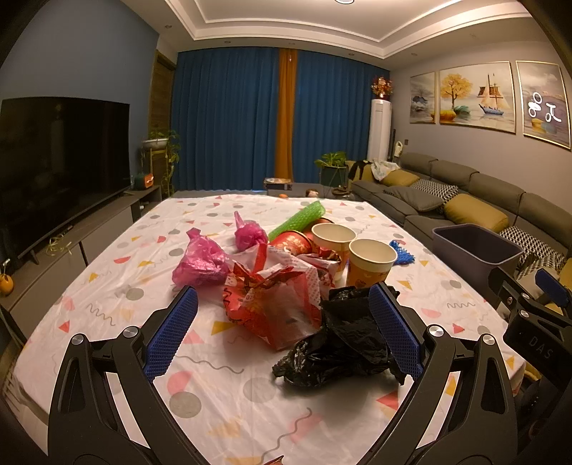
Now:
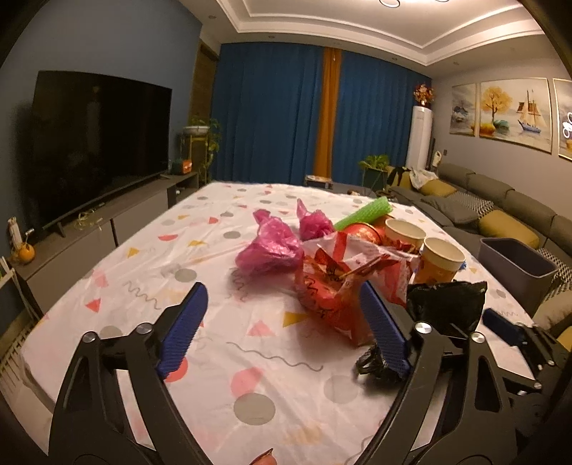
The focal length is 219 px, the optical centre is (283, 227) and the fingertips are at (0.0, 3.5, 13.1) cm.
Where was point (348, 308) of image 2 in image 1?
[261, 317]
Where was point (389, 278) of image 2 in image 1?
[298, 288]
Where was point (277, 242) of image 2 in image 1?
[204, 259]
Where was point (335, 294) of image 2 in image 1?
[239, 306]
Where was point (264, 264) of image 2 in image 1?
[195, 279]
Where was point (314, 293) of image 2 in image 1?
[227, 305]
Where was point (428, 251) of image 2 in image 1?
[352, 255]
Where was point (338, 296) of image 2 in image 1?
[242, 308]
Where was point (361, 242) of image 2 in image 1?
[278, 253]
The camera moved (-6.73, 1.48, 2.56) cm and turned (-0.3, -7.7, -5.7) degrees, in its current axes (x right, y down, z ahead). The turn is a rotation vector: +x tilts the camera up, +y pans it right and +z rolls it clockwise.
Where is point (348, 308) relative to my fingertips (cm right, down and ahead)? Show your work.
Match in image 1: (261, 317)
Lens distortion: too large to triangulate
Depth ≈ 19.7 cm
Right of the camera ≈ 6.3 cm
Down from the camera ≈ 7.9 cm
Offset = (right, down, depth) − fingertips = (6.3, 7.9, 19.7) − (0.0, 3.5, 13.1) = (6.3, 4.4, 6.6) cm
If I closed now, would that point be between the fingertips? no
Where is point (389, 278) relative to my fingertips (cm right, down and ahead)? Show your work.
Match in image 1: (298, 288)
Lens distortion: too large to triangulate
Depth ≈ 19.4 cm
Right of the camera ≈ 10.4 cm
Down from the camera ≈ 5.0 cm
Offset = (right, down, depth) − fingertips = (10.4, 5.0, 19.4) − (0.0, 3.5, 13.1) = (10.4, 1.5, 6.3) cm
If I closed now, would that point be between the fingertips? no
